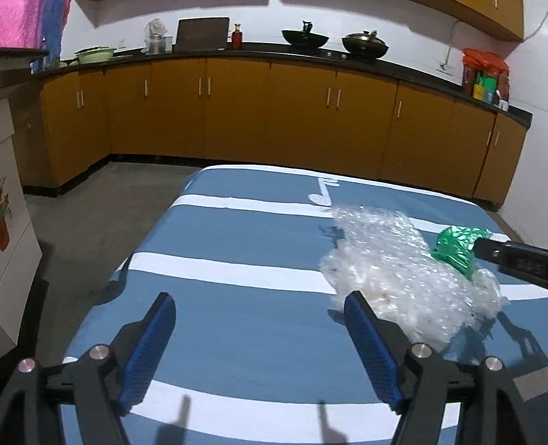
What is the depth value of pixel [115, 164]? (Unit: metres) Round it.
About 1.75 m from the camera.

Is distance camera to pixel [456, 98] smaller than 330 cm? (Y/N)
Y

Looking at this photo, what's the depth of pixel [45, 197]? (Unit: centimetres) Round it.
I'd say 129 cm.

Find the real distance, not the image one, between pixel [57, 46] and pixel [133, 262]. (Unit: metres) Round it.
About 2.13 m apart.

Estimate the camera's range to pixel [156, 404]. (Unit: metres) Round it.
I'd estimate 0.13 m.

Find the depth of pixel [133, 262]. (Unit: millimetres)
Close to 240 mm.

